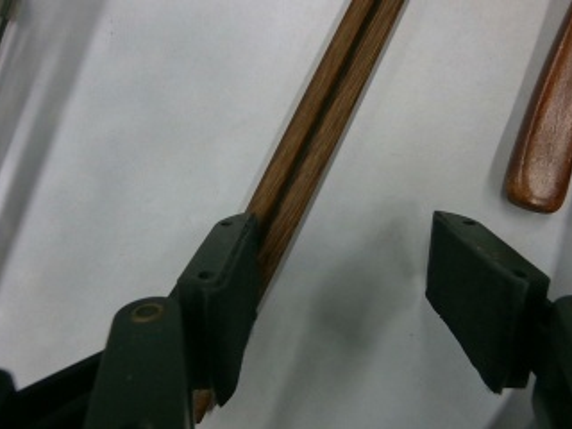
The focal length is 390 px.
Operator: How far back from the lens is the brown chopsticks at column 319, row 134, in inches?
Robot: It's about 4.4 in away.
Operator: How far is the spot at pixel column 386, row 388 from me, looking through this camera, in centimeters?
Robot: Somewhere near 11.2 cm.
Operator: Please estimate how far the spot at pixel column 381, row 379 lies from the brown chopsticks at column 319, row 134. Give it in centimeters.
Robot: roughly 7.4 cm
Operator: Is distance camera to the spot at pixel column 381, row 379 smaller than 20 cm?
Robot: yep
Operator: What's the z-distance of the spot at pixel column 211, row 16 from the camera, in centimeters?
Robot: 11.5 cm or so.
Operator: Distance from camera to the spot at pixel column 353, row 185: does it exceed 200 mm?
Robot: nope
